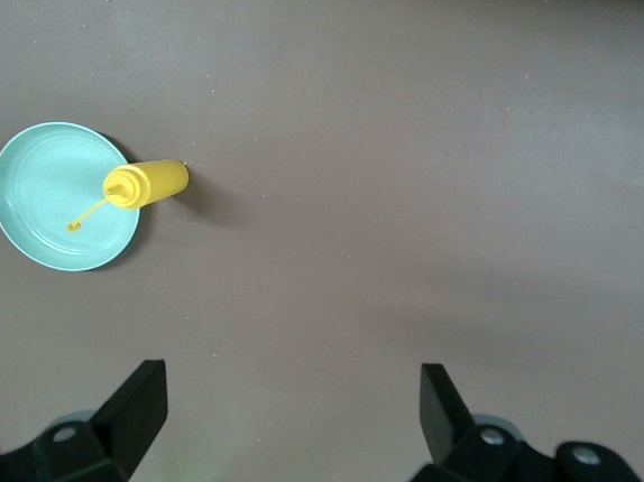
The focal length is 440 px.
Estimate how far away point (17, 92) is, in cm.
56.8
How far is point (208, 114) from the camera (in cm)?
57.1
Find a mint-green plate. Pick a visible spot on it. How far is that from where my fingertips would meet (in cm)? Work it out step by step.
Where the fingertips would meet: pixel (296, 372), depth ≈ 16.4 cm
Mint-green plate: pixel (49, 170), depth ≈ 58.0 cm
Forward = object depth - fingertip depth = 58.0 - 16.4 = 41.6 cm
Right of the fingertips ≈ -36.0 cm
Down from the fingertips ≈ -11.9 cm
Straight-line distance = sqrt(forward^2 + right^2 + down^2) = sqrt(41.6^2 + (-36.0)^2 + (-11.9)^2) = 56.3 cm
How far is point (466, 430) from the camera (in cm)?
11.0
